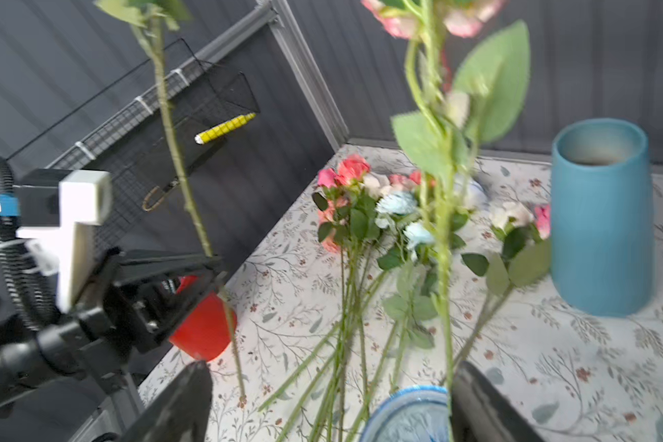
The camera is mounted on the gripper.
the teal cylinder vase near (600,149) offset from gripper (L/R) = 26.9cm right
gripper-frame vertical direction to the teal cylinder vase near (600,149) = down
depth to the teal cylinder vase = 33.5cm
